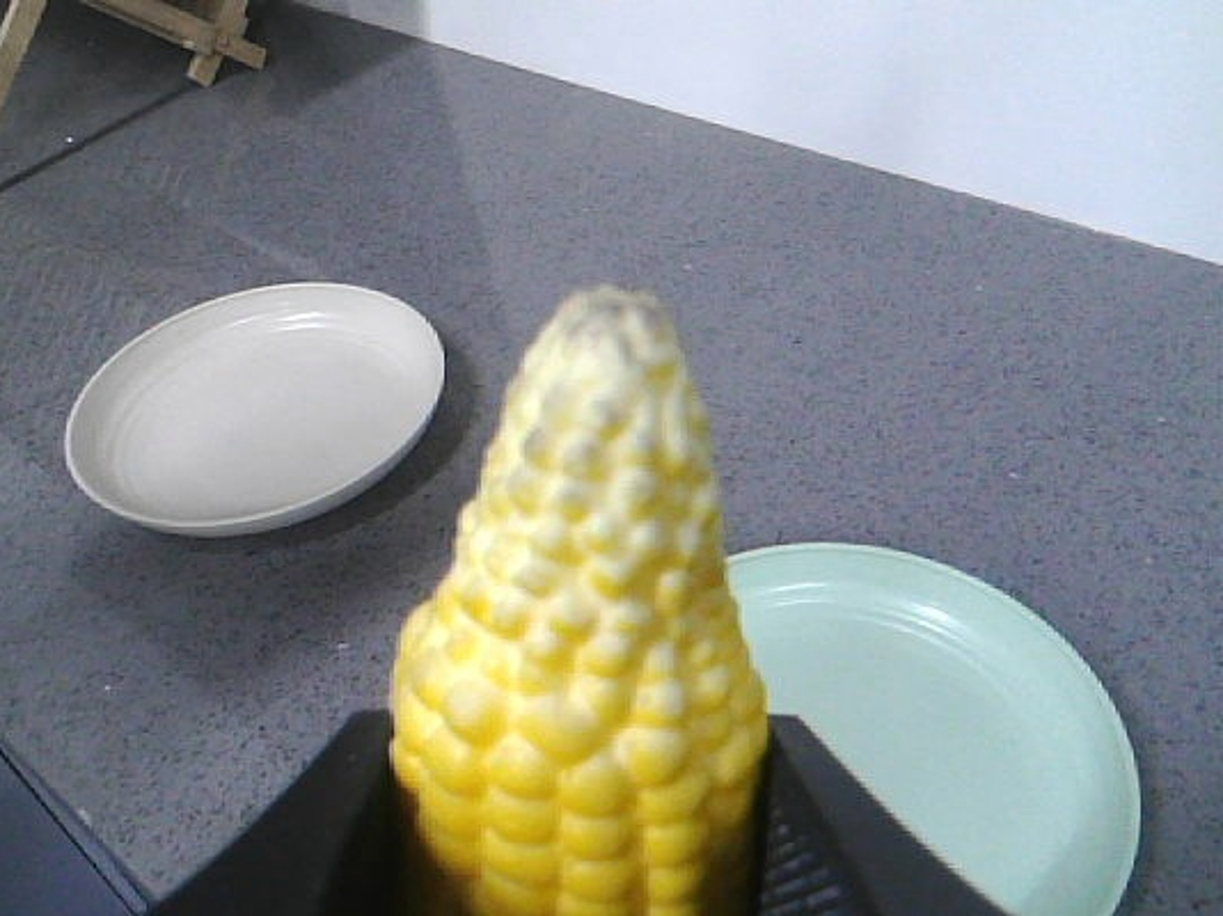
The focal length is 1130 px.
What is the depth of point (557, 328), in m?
0.099
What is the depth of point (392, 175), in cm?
81.4
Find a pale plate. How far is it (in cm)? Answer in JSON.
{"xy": [951, 699], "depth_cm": 44.5}
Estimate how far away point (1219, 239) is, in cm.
62.4
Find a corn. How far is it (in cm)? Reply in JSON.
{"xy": [578, 697], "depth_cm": 9.8}
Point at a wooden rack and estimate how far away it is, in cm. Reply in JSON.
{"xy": [223, 44], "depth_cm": 93.5}
